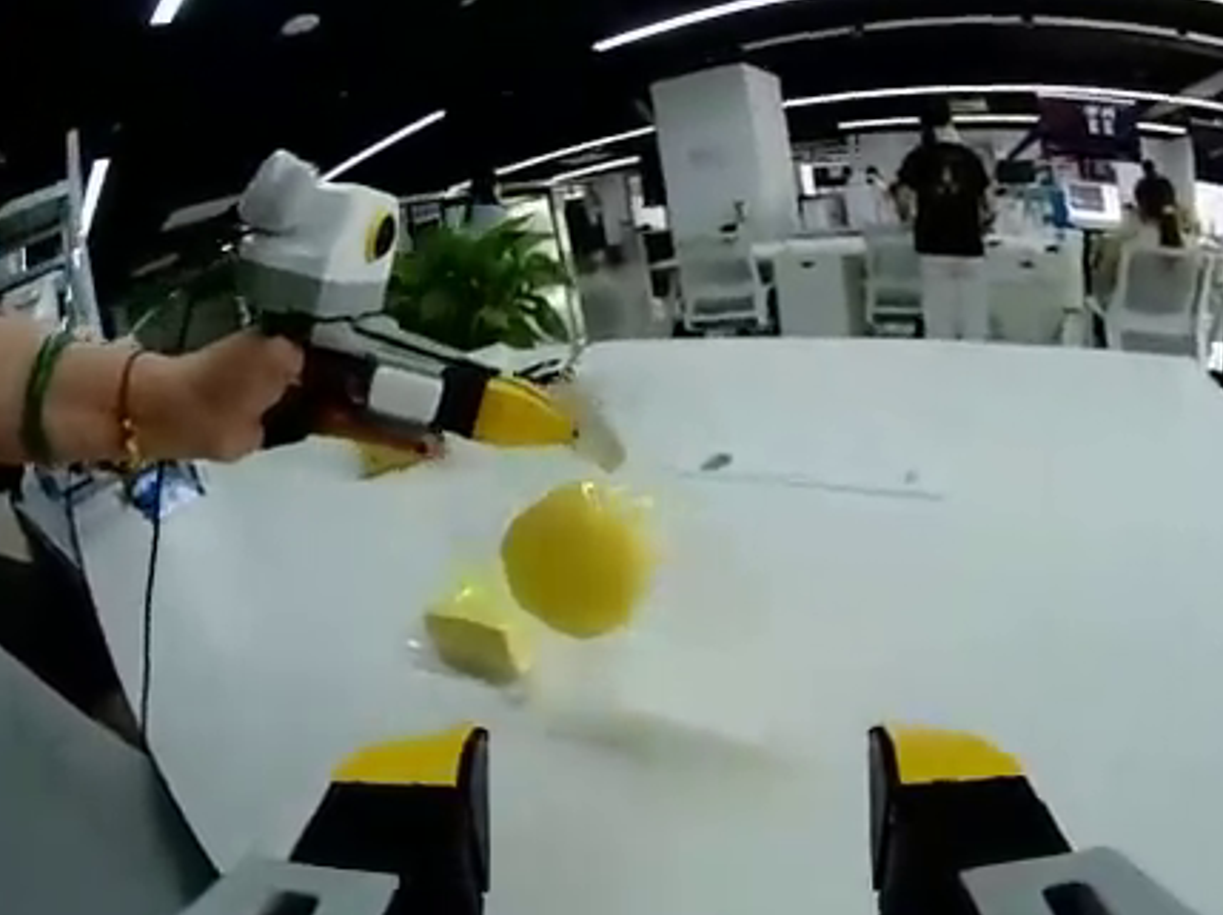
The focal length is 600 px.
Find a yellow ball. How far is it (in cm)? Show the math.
Pixel: (574, 551)
Opposite edges: (511, 523), (644, 589)
Apparent span = √((644 - 511)² + (589 - 523)²) = 148 px
Real span ≈ 7.2 cm
Distance from the camera = focal length × real span / apparent span = 600 × 7.2 / 148 = 29.2 cm
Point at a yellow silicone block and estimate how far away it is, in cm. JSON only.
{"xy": [474, 622], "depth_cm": 38.2}
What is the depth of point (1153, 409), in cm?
61.7
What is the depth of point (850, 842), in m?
0.24
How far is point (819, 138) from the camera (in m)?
5.50
